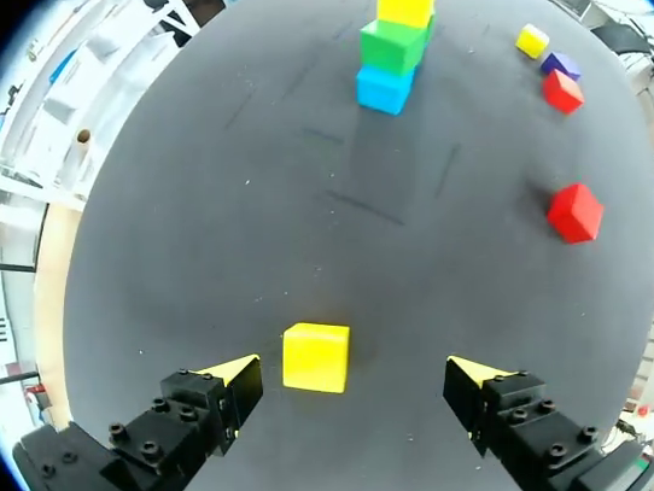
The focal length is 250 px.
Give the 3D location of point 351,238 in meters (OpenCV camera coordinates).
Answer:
(0.014, -0.004, 0.149)

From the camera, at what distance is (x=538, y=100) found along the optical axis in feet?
0.472

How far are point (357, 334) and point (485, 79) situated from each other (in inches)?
9.15

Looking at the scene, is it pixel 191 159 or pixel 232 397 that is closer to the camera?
pixel 232 397

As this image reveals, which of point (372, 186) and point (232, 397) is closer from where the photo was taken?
point (232, 397)

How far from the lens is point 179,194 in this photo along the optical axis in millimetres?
173

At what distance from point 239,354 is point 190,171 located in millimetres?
141

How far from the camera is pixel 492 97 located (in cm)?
15.0

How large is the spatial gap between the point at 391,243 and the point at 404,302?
0.116 ft

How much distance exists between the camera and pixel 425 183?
148mm

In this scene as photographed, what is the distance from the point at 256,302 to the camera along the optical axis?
0.151m

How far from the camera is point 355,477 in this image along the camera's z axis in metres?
0.123

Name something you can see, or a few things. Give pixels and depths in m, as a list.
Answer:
- desk (436, 215): 0.144 m
- loose yellow cube (316, 355): 0.111 m

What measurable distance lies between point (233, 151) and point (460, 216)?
16.3 centimetres

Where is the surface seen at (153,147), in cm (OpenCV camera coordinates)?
(-16.6, -9.6, 18.8)

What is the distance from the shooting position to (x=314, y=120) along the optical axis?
165mm

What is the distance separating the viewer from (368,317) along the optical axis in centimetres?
14.1

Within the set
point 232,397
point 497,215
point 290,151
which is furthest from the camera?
point 290,151
